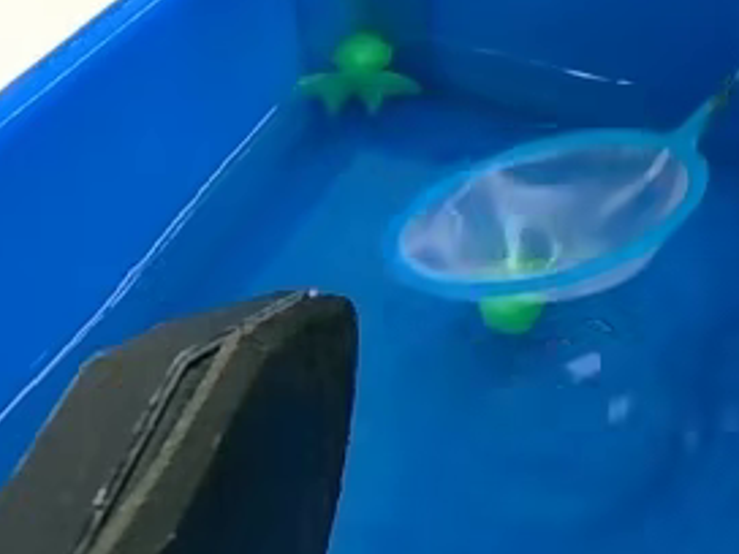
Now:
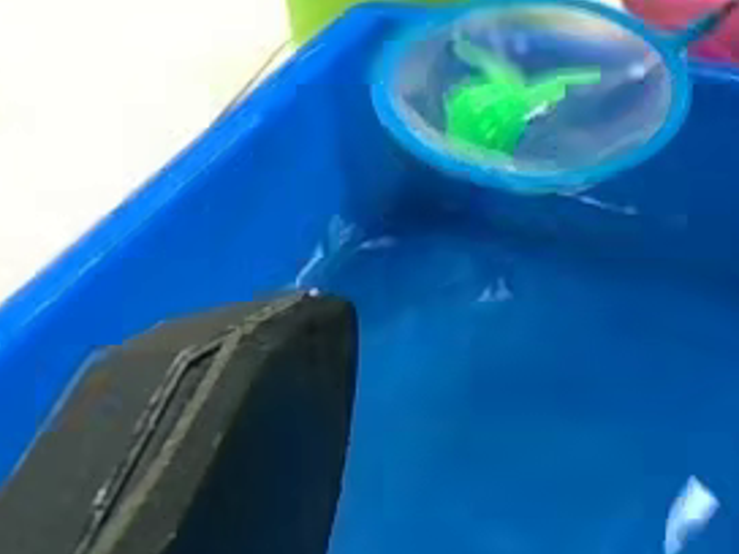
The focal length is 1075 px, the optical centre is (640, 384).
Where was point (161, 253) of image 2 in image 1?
[96, 104]
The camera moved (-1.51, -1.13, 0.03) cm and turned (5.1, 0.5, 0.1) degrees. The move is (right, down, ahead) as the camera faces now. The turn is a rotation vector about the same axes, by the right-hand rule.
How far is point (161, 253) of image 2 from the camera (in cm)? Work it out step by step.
Same point in image 1: (96, 104)
Lens distortion: small
Without the rotation = (96, 104) rotated by (-5.1, -0.5, -0.1) degrees = (94, 204)
Disparity in x = 94 - 161 = -67 px
Pixels from centre = 94 - 640 = -546 px
Depth = (focal length × move right - pixels from centre × move ahead) / disparity = (1075 × (-1.51) - (-546) × 0.03) / (-67) = (-1623.25 - (-16.38)) / (-67) = -1606.87 / (-67) = 24.0 cm
